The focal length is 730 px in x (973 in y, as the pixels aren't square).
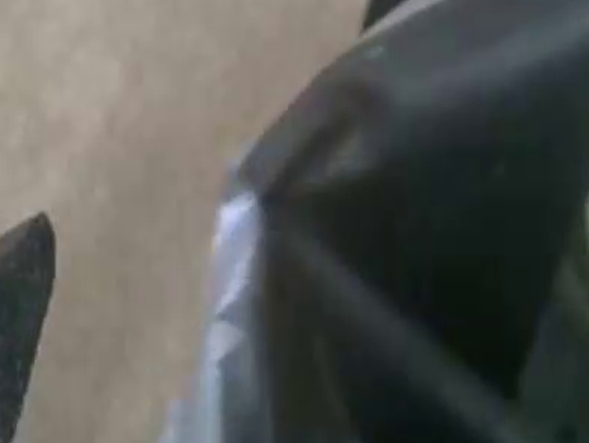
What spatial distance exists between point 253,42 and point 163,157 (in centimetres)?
10.6

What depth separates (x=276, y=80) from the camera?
0.604 meters

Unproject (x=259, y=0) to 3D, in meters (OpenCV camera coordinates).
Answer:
(-0.030, -0.144, 0.637)

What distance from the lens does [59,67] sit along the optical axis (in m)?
0.662

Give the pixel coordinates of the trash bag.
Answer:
(455, 175)

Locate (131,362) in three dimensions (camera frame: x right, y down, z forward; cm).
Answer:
(-12.1, 7.9, 54.8)

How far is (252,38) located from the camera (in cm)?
62.6

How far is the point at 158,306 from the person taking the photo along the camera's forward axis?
0.559m

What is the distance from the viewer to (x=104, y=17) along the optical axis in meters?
0.671

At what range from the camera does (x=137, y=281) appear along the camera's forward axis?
1.868 ft

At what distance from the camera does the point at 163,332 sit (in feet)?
1.809

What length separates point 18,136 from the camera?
25.44 inches
